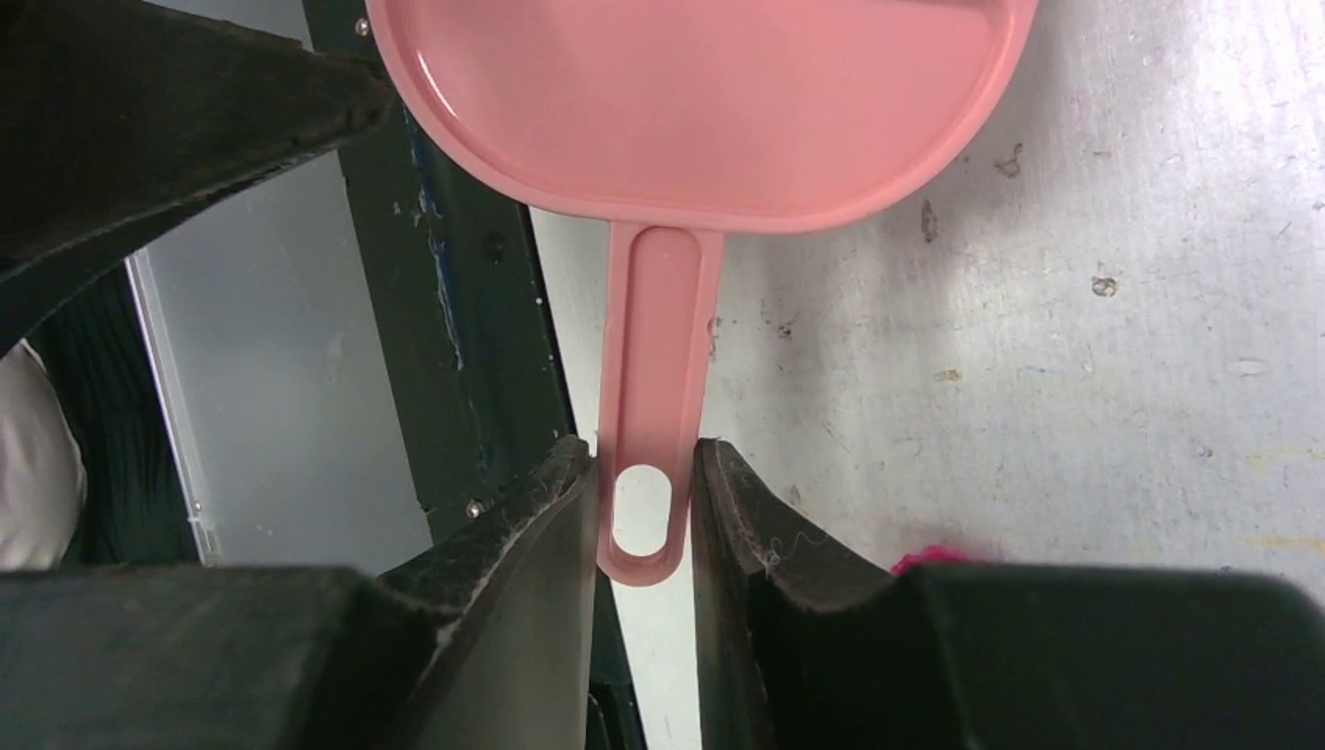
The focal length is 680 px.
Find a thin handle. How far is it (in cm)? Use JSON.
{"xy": [664, 261], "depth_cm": 13.3}
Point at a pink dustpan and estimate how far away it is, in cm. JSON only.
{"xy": [692, 121], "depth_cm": 12.3}
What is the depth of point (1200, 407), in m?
0.152
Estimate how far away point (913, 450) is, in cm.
19.6
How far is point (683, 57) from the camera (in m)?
0.120
